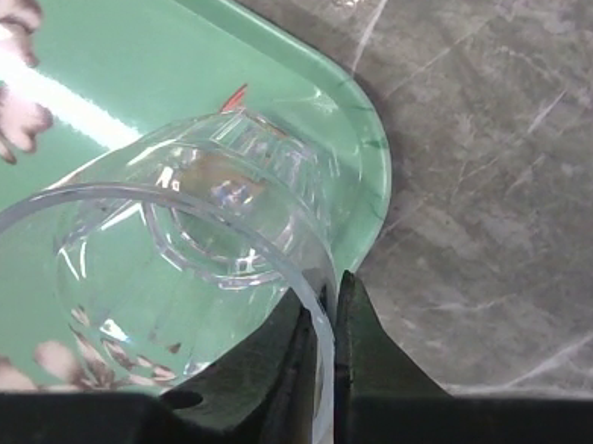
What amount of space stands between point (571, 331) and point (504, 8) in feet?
0.384

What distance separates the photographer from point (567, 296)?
0.682 ft

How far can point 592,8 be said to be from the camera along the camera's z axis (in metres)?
0.180

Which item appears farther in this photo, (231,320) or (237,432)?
(231,320)

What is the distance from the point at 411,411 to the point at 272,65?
7.17 inches

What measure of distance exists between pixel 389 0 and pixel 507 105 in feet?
0.172

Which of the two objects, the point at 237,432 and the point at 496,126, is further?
the point at 496,126

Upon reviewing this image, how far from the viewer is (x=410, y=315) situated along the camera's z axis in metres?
0.223

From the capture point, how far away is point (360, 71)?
201 mm

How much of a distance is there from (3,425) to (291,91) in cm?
17.9

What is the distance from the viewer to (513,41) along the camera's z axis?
188 mm

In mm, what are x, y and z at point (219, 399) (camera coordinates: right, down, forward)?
(-9, 22, 75)

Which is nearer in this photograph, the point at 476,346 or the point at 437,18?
the point at 437,18

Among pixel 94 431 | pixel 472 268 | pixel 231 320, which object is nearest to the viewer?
pixel 94 431

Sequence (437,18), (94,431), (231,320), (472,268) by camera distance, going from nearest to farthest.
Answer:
(94,431), (437,18), (472,268), (231,320)

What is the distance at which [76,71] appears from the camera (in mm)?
218

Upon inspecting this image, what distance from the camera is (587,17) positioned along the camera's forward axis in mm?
181

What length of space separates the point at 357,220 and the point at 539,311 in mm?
76

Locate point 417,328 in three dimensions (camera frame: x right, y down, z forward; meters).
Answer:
(0.046, 0.040, 0.223)

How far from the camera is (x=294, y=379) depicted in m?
0.086

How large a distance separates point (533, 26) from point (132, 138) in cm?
14.3

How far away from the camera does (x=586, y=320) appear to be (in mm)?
209

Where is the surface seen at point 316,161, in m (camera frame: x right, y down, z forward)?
(0.007, -0.021, 0.208)
